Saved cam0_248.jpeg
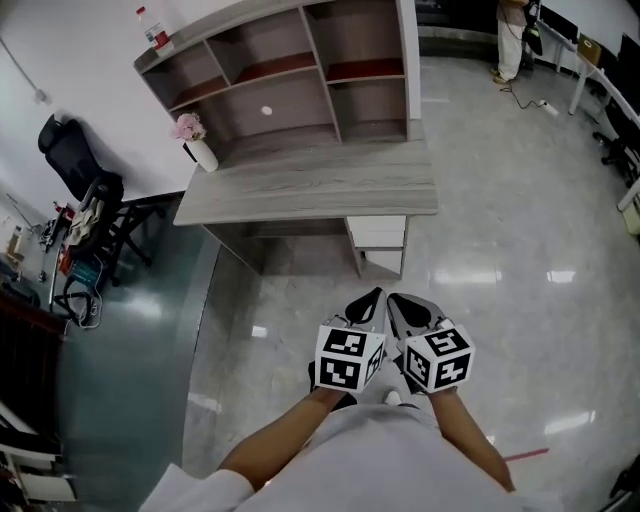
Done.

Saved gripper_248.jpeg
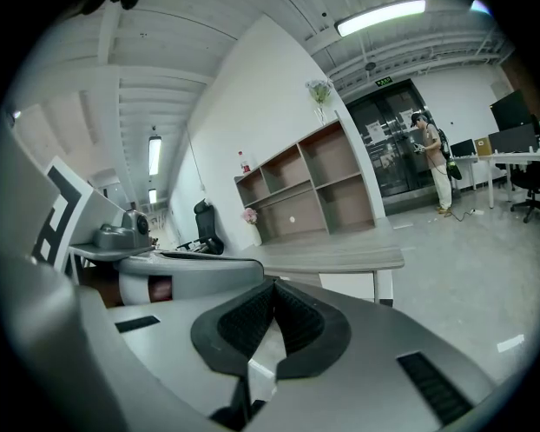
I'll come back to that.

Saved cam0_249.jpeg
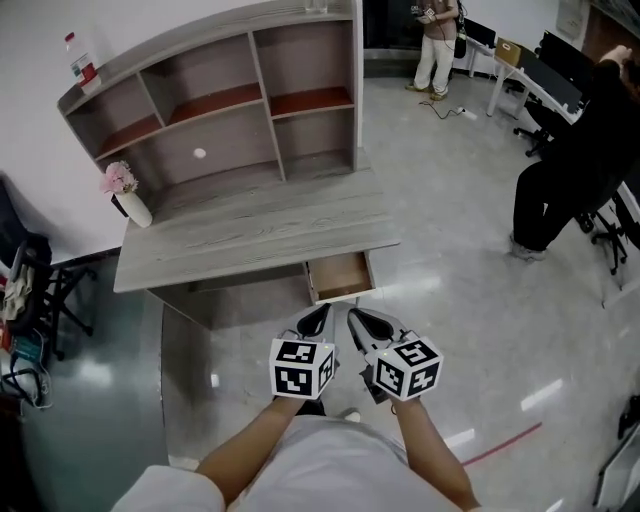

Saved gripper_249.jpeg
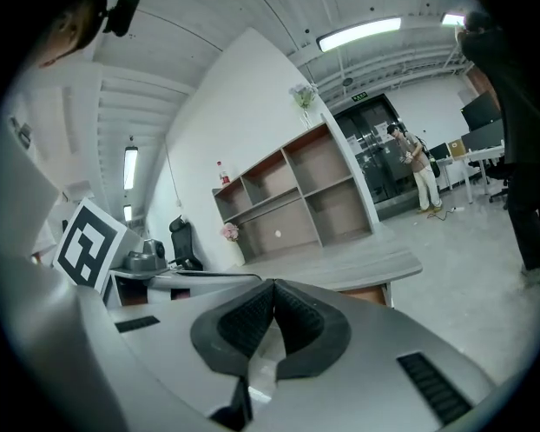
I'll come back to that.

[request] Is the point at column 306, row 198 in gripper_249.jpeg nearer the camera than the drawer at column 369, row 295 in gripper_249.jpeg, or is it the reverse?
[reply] drawer at column 369, row 295 in gripper_249.jpeg
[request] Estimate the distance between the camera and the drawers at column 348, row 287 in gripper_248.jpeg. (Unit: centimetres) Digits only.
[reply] 40
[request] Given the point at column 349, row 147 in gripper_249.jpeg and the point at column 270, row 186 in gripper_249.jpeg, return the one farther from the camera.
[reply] point at column 270, row 186 in gripper_249.jpeg
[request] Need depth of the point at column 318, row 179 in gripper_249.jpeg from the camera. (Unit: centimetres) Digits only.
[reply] 68
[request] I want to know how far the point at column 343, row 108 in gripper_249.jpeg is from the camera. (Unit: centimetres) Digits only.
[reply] 232
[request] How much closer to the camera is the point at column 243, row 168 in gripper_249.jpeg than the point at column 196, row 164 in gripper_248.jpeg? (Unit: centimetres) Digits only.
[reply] 90
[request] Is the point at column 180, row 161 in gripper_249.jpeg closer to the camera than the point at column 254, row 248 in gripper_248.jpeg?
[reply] Nope.
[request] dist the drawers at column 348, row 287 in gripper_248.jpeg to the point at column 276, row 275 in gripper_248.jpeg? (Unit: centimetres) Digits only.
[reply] 34
